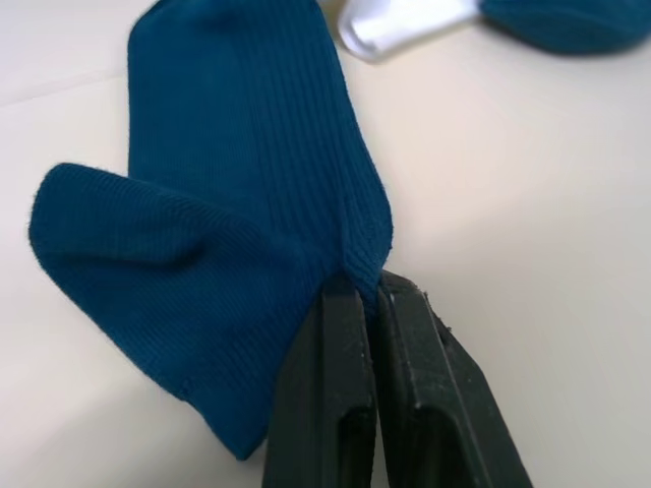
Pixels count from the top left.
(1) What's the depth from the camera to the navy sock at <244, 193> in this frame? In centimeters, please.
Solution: 11.3 centimeters
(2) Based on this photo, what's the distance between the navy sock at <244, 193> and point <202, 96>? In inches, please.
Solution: 1.9 inches
